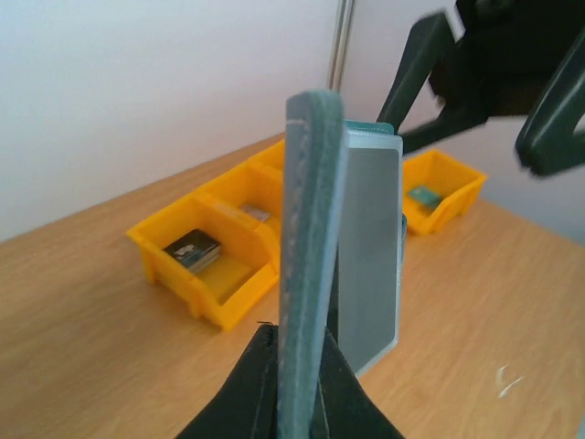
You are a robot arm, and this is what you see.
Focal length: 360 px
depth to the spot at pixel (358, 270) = 12.5 cm
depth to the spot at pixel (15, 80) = 44.6 cm
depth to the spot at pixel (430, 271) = 55.4 cm
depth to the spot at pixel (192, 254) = 50.2 cm
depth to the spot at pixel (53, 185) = 54.4 cm
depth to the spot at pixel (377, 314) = 13.9 cm
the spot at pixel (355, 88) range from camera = 87.7 cm
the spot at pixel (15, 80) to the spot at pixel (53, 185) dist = 15.8 cm
